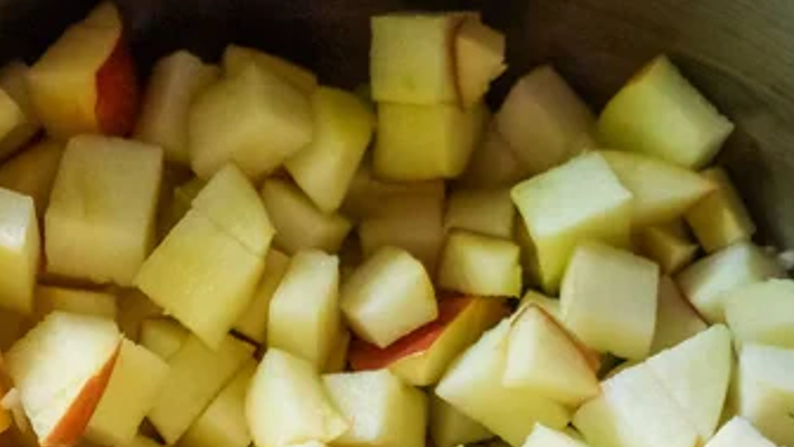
The camera depth at the diced apple located at x=573, y=211 is 31.9 cm.
The diced apple located at x=573, y=211 is roughly 1.5 cm across.
